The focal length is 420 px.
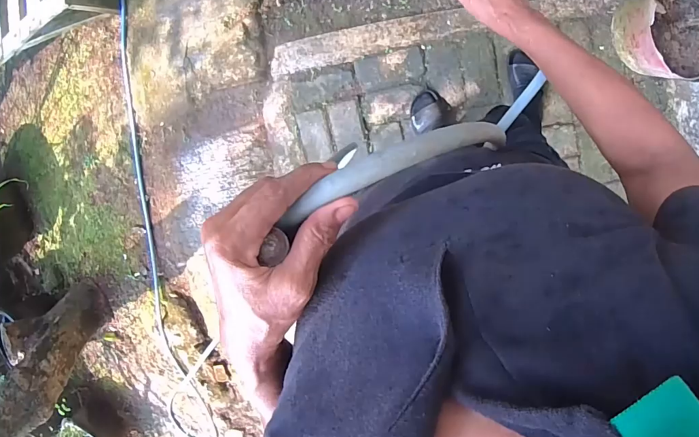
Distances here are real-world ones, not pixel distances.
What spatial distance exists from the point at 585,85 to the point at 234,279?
33.1cm

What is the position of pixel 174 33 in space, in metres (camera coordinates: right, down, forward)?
(-0.607, -0.604, 1.213)

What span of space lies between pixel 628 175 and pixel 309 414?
32.2 cm

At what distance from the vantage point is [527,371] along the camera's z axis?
0.152 m

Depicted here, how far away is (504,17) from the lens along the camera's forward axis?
371 mm

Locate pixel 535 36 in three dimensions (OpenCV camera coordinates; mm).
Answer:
(177, -180, 353)

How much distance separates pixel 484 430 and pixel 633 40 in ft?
3.787

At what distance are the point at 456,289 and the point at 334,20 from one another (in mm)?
1172

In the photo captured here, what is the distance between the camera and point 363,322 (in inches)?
8.88

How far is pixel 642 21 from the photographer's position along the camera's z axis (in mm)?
772

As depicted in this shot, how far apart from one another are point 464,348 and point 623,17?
3.892 ft

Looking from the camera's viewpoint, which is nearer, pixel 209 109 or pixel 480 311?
pixel 480 311

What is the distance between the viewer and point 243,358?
0.267 metres

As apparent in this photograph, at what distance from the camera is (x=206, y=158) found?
1400 millimetres

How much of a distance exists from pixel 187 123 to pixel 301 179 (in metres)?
1.294

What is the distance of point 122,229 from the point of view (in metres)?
1.549

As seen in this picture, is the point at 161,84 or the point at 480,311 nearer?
the point at 480,311

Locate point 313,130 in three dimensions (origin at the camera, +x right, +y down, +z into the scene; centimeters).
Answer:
(-11.6, -27.3, 128.0)

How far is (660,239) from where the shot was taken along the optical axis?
0.559ft

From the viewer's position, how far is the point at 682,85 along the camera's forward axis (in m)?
0.921
